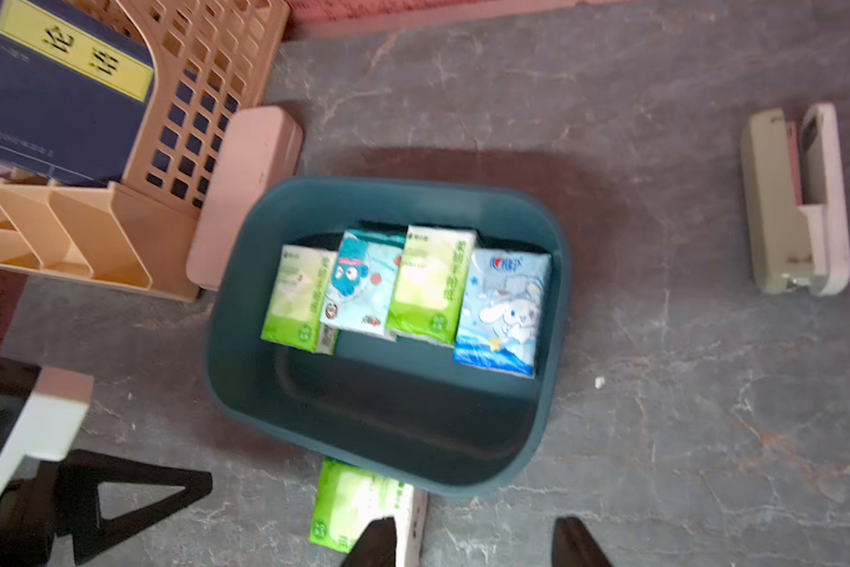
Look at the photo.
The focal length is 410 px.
Reading the picture like a line of English text, which of the green packet at pixel column 436, row 257 or the beige stapler at pixel column 794, row 186 would you reach first? The green packet.
A point further along the ray from the green packet at pixel column 436, row 257 past the beige stapler at pixel column 794, row 186 lies on which side of the beige stapler at pixel column 794, row 186, right or left? Right.
With the gripper at the image centre, which of its sides is more likely to bump the pink case at pixel column 265, row 137, left or right? Left.
Which half of the frame is the worse place to drop a tool that must not touch the part of the pink case at pixel column 265, row 137, right or left? Left.
